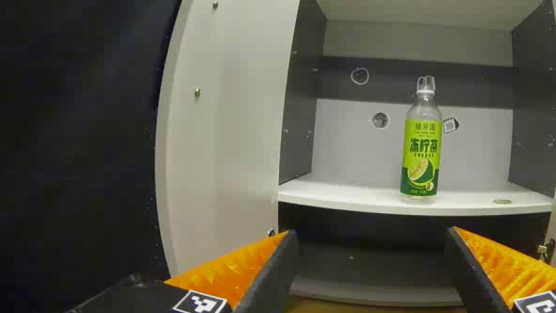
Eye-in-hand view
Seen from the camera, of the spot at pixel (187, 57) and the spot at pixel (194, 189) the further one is the spot at pixel (194, 189).
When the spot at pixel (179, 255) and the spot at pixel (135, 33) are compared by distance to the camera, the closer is the spot at pixel (179, 255).
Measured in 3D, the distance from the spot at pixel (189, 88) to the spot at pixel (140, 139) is 74.1 cm.
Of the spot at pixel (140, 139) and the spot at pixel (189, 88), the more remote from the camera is the spot at pixel (140, 139).
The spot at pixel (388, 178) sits 65.4 cm from the camera.
